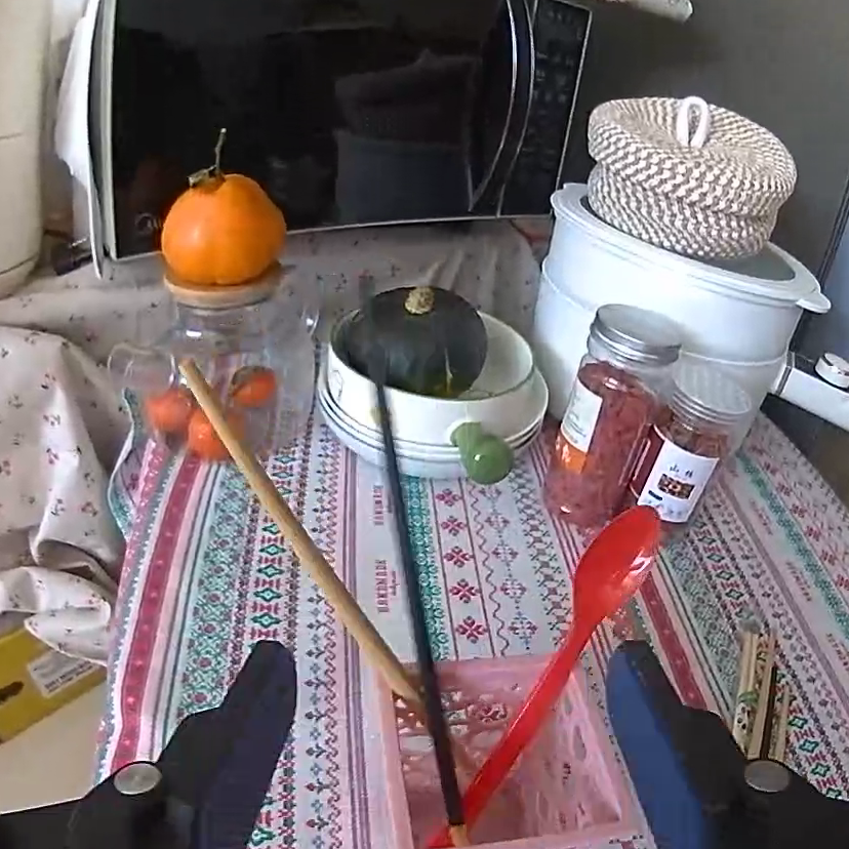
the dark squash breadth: 10 centimeters
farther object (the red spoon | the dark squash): The dark squash
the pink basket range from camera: 22 centimeters
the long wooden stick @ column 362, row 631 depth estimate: 19 centimeters
